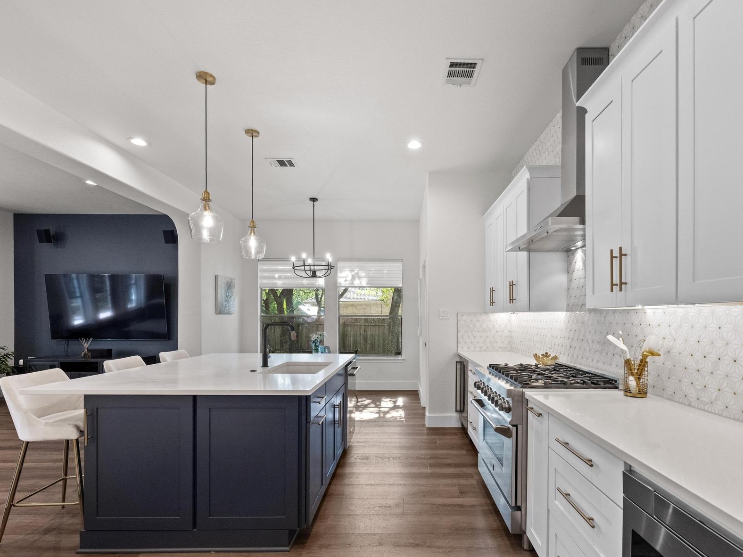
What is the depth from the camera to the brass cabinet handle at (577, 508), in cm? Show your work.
Edges: (557, 487), (595, 526)
Real size across the view ≈ 21.8 cm
Size in pixels = √((595 - 557)² + (526 - 487)²) = 54 px
Focal length ≈ 380 px
Distance = focal length × real size / size in pixels = 380 × 21.8 / 54 = 153.4 cm
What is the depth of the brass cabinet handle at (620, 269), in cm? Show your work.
Edges: (622, 247), (622, 291)
Real size across the view ≈ 20.1 cm
Size in pixels = 291 - 247 = 44 px
Distance = focal length × real size / size in pixels = 380 × 20.1 / 44 = 173.6 cm
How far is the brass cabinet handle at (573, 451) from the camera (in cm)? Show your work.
Edges: (555, 438), (593, 466)
Real size across the view ≈ 18.8 cm
Size in pixels = √((593 - 555)² + (466 - 438)²) = 47 px
Distance = focal length × real size / size in pixels = 380 × 18.8 / 47 = 152.0 cm
